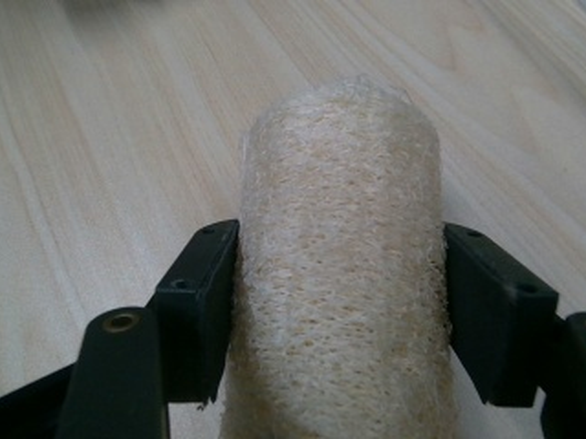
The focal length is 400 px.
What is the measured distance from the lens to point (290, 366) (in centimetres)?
6.5

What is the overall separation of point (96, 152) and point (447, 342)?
0.429 ft

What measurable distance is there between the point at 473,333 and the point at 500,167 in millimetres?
77

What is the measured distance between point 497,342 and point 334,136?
0.154ft

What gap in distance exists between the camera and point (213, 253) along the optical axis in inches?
3.09

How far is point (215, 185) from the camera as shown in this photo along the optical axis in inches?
5.33

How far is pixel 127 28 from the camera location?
168 millimetres

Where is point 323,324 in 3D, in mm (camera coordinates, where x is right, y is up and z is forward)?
(5, -17, 66)

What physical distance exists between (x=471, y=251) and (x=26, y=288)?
13.0cm

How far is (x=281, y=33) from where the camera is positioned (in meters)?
0.160

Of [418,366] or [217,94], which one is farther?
[217,94]

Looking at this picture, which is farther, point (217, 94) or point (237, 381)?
point (217, 94)

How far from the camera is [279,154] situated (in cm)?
7.9

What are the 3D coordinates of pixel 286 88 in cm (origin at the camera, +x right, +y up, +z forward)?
(-0.2, 4.9, 14.9)

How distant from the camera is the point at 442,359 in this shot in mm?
73

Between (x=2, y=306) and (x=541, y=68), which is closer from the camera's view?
(x=2, y=306)

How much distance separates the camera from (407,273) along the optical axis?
7.1 cm
